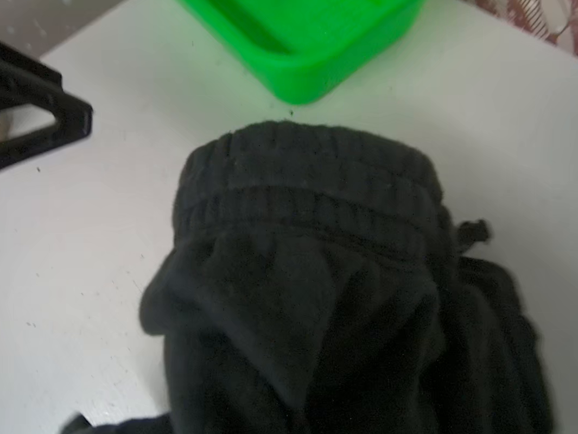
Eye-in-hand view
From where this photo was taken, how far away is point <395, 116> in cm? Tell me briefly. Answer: Around 39.7 cm.
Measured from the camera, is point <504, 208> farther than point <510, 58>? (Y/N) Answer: N
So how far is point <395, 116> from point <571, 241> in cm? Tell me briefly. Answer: 18.4 cm
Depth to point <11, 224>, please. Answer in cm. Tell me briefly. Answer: Approximately 36.8 cm.
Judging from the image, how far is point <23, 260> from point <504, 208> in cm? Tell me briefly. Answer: They're about 46.6 cm apart.
